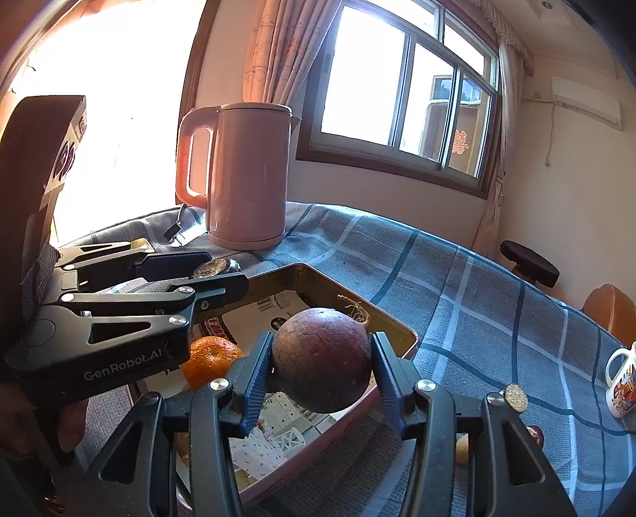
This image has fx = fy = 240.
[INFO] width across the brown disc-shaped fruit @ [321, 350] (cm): 4.2
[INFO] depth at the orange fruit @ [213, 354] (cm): 14.6
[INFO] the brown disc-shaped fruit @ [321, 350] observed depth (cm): 9.2
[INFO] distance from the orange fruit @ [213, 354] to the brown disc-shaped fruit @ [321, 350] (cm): 9.4
